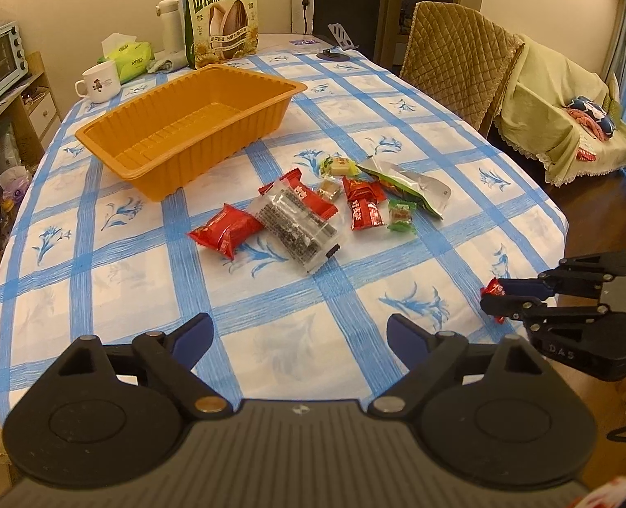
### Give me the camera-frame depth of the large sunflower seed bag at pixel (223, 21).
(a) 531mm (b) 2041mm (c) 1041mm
a

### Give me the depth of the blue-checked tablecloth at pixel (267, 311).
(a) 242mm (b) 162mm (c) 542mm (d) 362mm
a

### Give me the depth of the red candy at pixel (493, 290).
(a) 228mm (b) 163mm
a

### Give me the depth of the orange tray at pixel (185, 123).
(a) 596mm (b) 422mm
b

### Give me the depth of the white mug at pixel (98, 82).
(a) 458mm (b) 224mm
a

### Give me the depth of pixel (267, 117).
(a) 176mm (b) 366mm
b

